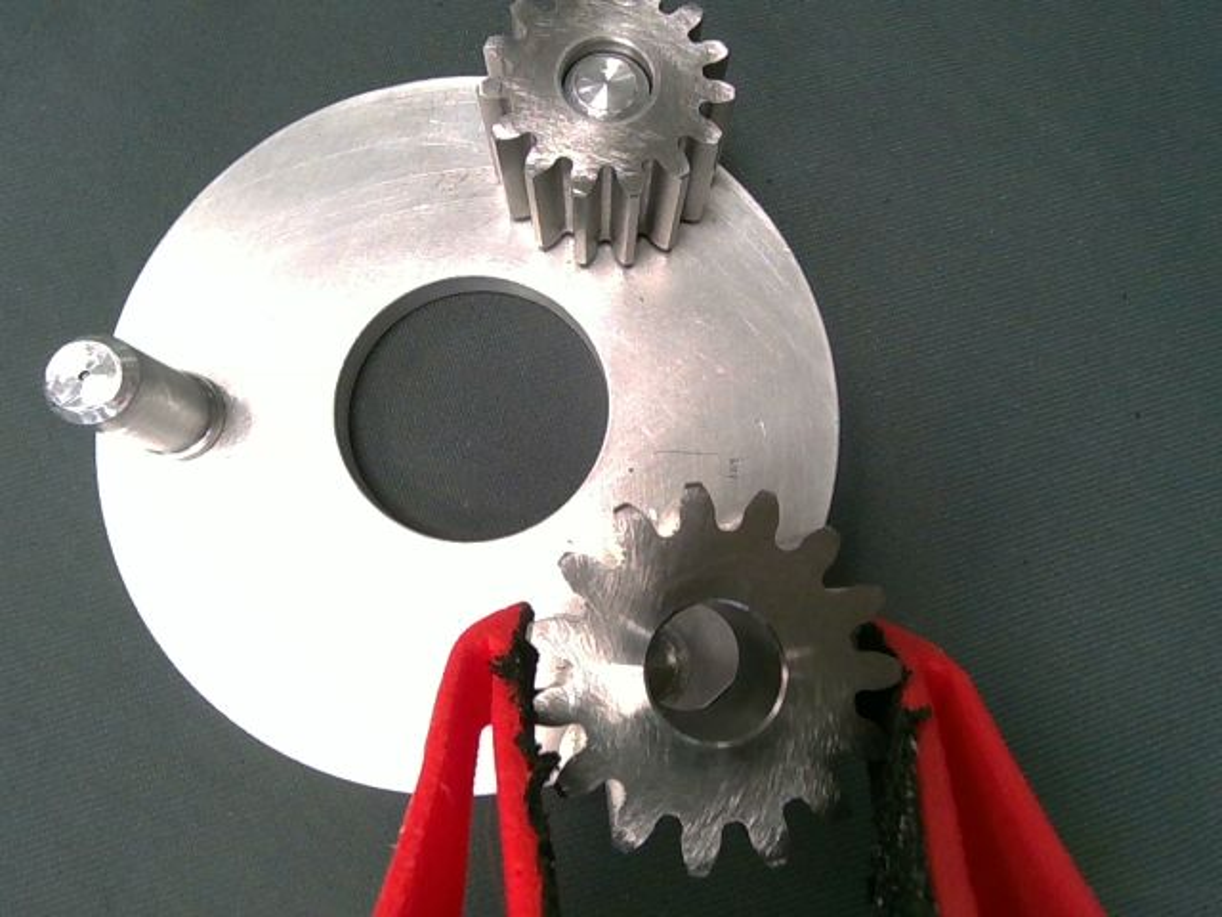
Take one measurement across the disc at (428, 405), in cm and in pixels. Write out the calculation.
Real span ≈ 13.1 cm
Opposite edges: (131, 597), (751, 199)
Span in the image = √((751 - 131)² + (597 - 199)²) = 737 px
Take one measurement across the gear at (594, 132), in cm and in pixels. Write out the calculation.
Real span ≈ 3.5 cm
Opposite edges: (487, 132), (722, 132)
Span in the image = 722 - 487 = 235 px
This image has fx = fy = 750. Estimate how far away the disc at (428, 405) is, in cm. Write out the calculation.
Depth = focal length · real span / span in the image = 750 · 13.1 / 737 = 13.3 cm
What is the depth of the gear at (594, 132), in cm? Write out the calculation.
Depth = focal length · real span / span in the image = 750 · 3.5 / 235 = 11.2 cm
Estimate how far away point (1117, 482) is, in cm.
14.2
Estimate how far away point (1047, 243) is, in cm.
14.9
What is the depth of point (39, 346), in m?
0.13
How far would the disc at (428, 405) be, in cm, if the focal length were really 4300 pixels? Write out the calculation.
Depth = focal length · real span / span in the image = 4300 · 13.1 / 737 = 76.4 cm
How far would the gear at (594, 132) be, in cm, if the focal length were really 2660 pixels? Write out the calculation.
Depth = focal length · real span / span in the image = 2660 · 3.5 / 235 = 39.6 cm
